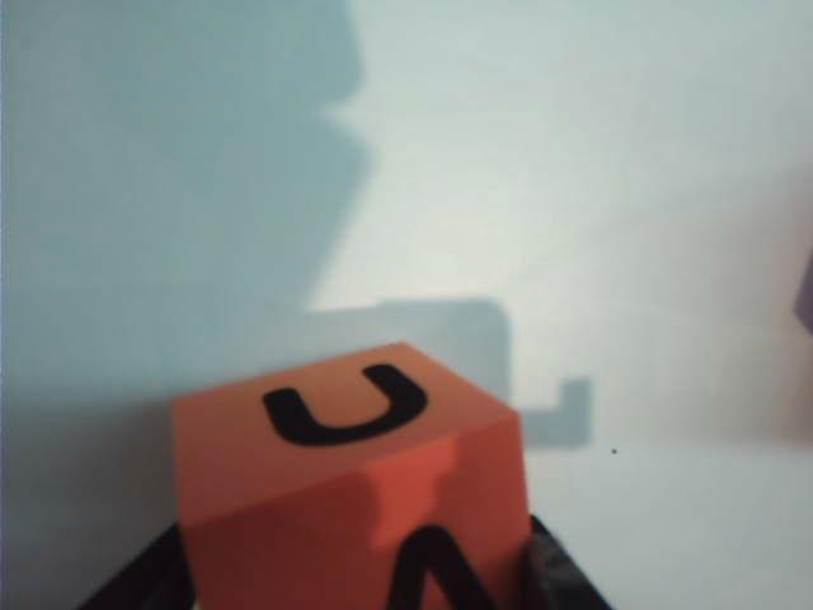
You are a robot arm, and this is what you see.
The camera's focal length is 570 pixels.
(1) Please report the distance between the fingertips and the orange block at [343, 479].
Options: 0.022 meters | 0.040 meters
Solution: 0.022 meters
